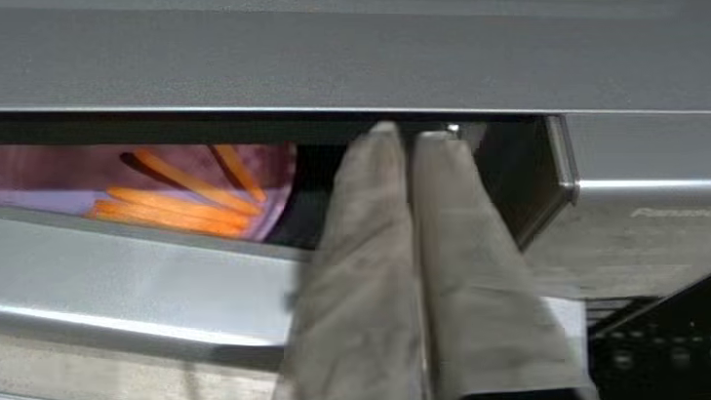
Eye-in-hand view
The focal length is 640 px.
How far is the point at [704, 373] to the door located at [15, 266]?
Approximately 47.0 cm
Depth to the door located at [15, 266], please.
Approximately 18.5 cm
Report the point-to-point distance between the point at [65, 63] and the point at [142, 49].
Approximately 2.5 cm
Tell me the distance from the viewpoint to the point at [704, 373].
Approximately 47.0 cm
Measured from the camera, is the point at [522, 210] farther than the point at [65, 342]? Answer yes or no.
Yes
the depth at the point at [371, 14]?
Approximately 22.5 cm
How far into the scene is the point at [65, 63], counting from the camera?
Approximately 20.9 cm
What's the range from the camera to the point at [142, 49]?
Approximately 21.3 cm
